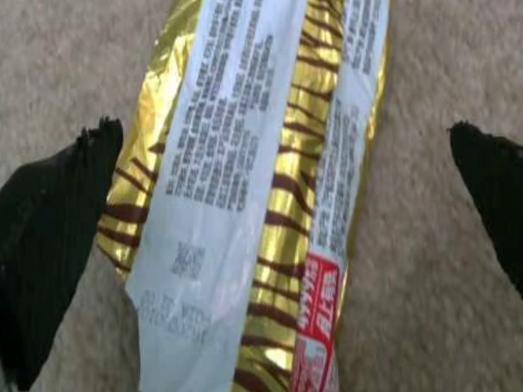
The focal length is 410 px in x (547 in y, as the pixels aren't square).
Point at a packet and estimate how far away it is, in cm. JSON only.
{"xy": [212, 198], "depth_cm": 10.3}
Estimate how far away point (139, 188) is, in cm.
10.8
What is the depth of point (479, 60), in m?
0.14
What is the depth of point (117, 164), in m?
0.11
